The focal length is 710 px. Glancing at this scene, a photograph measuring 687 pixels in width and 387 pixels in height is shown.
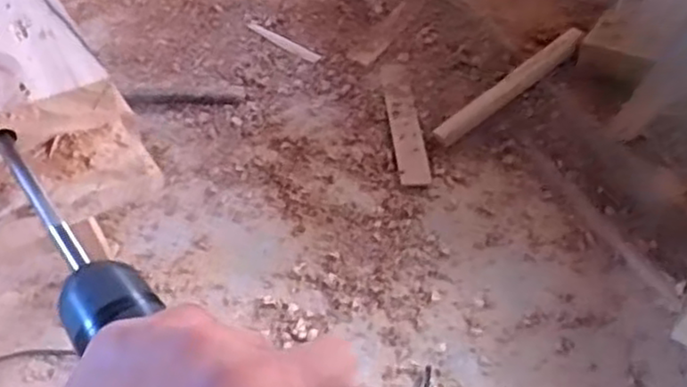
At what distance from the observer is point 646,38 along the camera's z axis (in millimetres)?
1351

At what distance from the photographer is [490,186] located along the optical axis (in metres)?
1.301

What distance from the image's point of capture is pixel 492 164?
4.394 feet

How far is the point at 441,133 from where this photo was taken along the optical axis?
4.521ft

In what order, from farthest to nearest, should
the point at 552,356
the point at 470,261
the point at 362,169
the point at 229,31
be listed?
1. the point at 229,31
2. the point at 362,169
3. the point at 470,261
4. the point at 552,356

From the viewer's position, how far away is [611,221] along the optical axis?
1.236 m

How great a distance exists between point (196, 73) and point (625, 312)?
0.945 metres

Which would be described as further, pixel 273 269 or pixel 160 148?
pixel 160 148

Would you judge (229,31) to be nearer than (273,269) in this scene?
No

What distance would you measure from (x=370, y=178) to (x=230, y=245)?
284mm

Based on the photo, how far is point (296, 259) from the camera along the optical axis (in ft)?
3.910

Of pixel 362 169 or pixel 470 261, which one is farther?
pixel 362 169

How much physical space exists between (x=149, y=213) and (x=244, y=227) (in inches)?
6.61

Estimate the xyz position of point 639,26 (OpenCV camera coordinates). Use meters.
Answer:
(0.582, -0.329, 1.395)

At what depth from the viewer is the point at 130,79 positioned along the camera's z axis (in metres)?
1.455

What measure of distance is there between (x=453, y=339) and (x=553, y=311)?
17.1 centimetres

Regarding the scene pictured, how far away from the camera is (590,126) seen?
1.309 meters

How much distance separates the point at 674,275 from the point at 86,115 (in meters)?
1.030

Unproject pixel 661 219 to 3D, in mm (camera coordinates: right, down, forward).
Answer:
(535, 44, 1195)

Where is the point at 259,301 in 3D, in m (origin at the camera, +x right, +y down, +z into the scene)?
(-0.134, 0.173, 1.137)

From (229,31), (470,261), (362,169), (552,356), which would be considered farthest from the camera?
(229,31)

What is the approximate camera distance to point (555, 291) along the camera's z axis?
45.42 inches

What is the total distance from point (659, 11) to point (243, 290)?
112.5 cm
